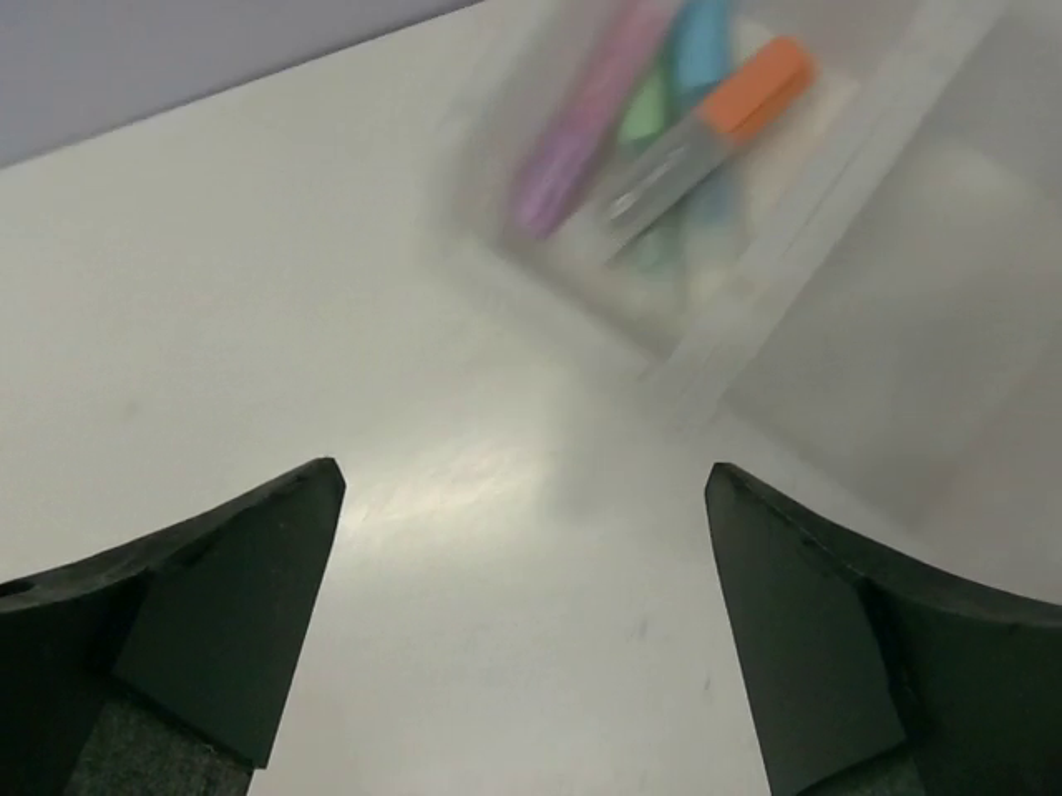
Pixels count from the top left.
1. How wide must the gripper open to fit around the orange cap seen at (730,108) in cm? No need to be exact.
2
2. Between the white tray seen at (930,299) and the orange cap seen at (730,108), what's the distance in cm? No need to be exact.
11
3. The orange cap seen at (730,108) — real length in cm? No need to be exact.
4
